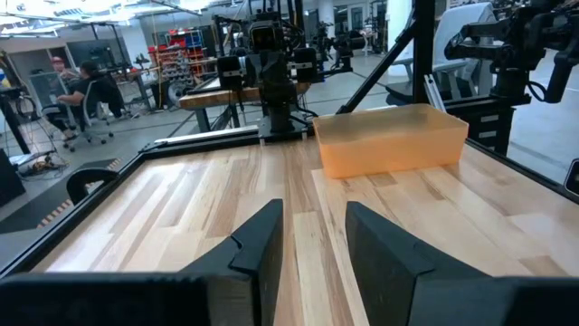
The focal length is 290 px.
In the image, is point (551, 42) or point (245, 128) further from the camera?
point (245, 128)

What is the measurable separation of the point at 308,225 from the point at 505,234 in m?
0.235

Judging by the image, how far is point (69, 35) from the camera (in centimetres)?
431.4

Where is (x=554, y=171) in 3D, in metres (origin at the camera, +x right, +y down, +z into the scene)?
(1.812, 0.042, 1.998)

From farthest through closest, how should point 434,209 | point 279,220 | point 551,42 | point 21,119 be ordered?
1. point 21,119
2. point 551,42
3. point 434,209
4. point 279,220

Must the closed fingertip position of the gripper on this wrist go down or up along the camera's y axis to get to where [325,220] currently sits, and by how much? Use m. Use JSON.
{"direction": "down", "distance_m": 0.058}

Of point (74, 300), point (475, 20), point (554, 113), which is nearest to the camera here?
point (74, 300)

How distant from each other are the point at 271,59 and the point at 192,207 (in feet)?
1.026

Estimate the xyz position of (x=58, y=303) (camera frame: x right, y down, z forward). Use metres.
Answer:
(-0.029, 0.017, 0.036)

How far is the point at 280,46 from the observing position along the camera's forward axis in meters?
0.579

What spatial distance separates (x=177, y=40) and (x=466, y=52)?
462.8 cm

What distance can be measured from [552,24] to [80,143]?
5.086 m

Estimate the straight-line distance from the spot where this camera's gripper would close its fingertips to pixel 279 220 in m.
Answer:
0.021

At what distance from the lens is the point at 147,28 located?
447.3 cm

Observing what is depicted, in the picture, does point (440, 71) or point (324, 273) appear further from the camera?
point (440, 71)

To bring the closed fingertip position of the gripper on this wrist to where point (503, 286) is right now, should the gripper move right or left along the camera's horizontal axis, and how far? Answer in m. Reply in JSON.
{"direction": "right", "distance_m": 0.018}

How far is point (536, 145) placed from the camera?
7.799 feet

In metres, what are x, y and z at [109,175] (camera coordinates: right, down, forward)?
(-0.382, 0.020, 0.608)

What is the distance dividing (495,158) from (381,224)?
53.7cm

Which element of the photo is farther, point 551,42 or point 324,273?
point 551,42

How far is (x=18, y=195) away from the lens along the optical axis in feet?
9.598

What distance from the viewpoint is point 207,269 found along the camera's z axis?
0.060 metres

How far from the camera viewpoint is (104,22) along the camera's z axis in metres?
4.316

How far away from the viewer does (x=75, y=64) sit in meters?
4.378

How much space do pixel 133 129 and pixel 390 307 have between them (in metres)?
5.044

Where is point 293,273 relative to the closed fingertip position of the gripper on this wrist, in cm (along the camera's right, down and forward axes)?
(-0.8, 10.2, 21.7)

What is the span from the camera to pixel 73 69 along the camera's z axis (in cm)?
434.5
